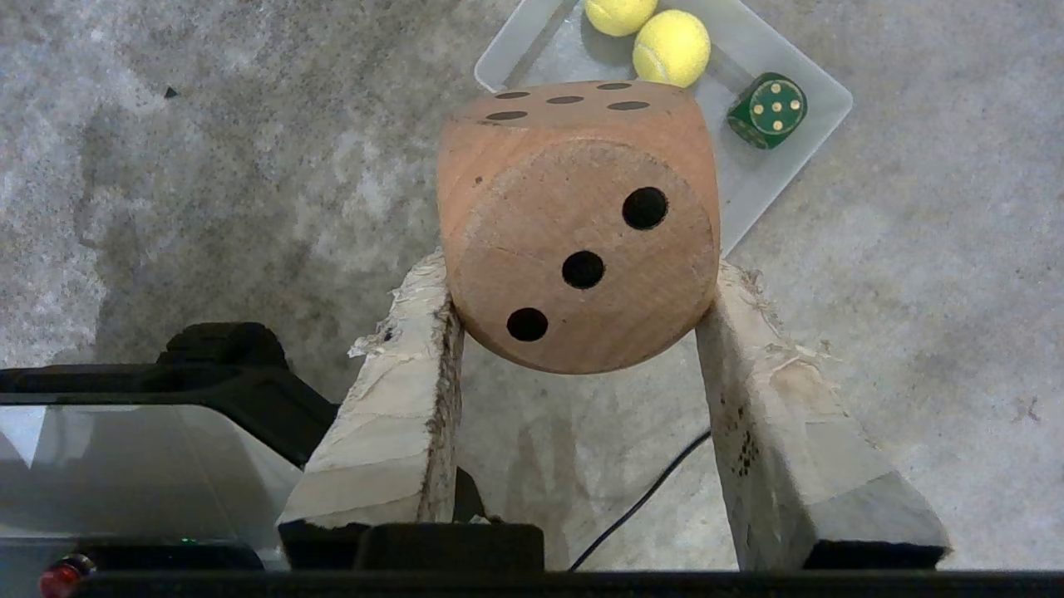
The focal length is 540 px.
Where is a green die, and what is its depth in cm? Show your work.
Location: (766, 113)
Edge pixels: (746, 89), (791, 133)
Size in the image = √((791 − 746)² + (133 − 89)²) = 63 px
Real size ≈ 5.4 cm
Distance from the camera = focal length × real size ÷ size in the image = 540 × 5.4 ÷ 63 = 46.3 cm
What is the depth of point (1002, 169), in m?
0.50
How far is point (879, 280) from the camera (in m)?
0.53
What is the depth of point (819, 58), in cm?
49.6
